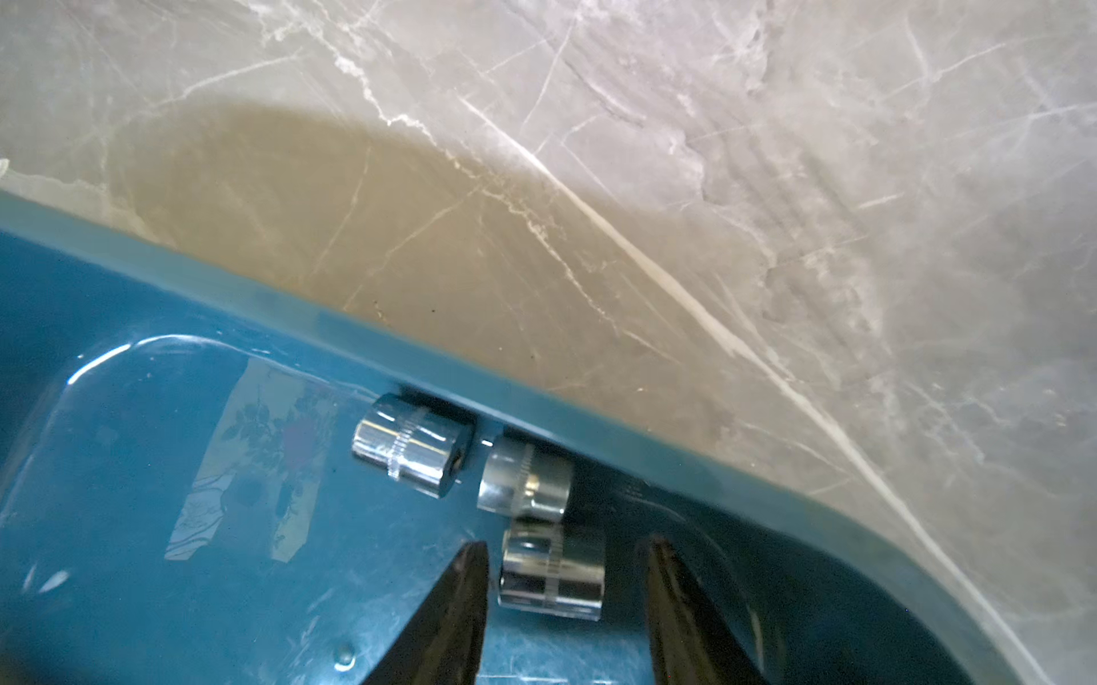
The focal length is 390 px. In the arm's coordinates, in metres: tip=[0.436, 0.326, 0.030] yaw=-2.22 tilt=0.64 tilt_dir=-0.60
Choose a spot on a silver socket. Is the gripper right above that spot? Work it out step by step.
Silver socket: pixel (527, 476)
Where the gripper would land: (558, 564)
Error right in the picture ≈ -0.008 m
Error up in the picture ≈ 0.019 m
Picture right, in the arm's axes = (cos(yaw), sin(yaw)) = (cos(-2.22), sin(-2.22)) = (-0.605, -0.797)
Picture up, in the arm's axes = (-sin(yaw), cos(yaw)) = (0.797, -0.605)
Move = error right × picture right + error up × picture up = -0.008 × (-0.605, -0.797) + 0.019 × (0.797, -0.605) = (0.020, -0.005) m
Goal = tip + move = (0.436, 0.326) + (0.020, -0.005) = (0.456, 0.321) m
Distance to move = √(0.020² + (-0.005)²) = 0.021 m
Lined up (within 0.02 m)? 0.021 ≥ 0.02, so no
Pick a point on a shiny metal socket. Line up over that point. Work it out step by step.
Shiny metal socket: pixel (413, 443)
Where the gripper would land: (558, 564)
Error right in the picture ≈ -0.037 m
Error up in the picture ≈ 0.026 m
Picture right, in the arm's axes = (cos(yaw), sin(yaw)) = (cos(-2.22), sin(-2.22)) = (-0.605, -0.797)
Picture up, in the arm's axes = (-sin(yaw), cos(yaw)) = (0.797, -0.605)
Move = error right × picture right + error up × picture up = -0.037 × (-0.605, -0.797) + 0.026 × (0.797, -0.605) = (0.043, 0.014) m
Goal = tip + move = (0.436, 0.326) + (0.043, 0.014) = (0.479, 0.340) m
Distance to move = √(0.043² + 0.014²) = 0.045 m
Lined up before the move (within 0.02 m)? 0.045 ≥ 0.02, so no
